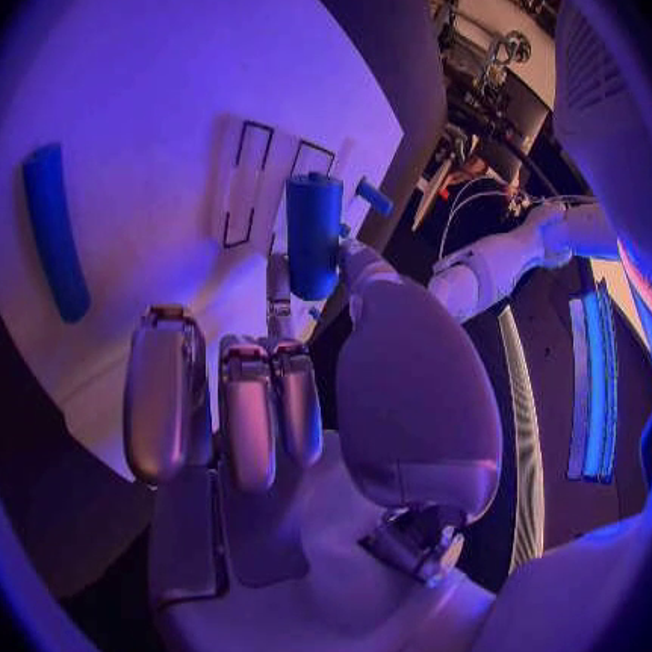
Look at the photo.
camera distance: the spot at <403, 123> less than the spot at <329, 86>? (Y/N)
Answer: N
Going by depth from the camera, is the spot at <226, 161> the nearer one relative to the spot at <267, 161>? (Y/N)
Answer: Y
So how far is the spot at <177, 263> from the spot at <310, 94>?
Answer: ~4.5 inches
